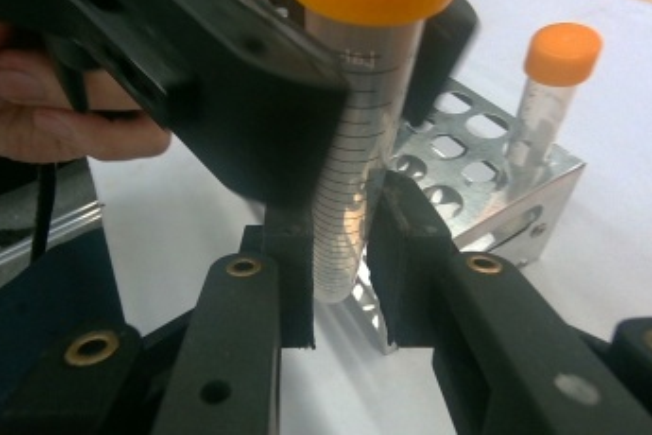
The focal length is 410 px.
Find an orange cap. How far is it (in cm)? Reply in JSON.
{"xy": [567, 42], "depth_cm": 13.3}
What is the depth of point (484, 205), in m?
0.163
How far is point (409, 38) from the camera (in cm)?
6.2
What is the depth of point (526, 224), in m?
0.186
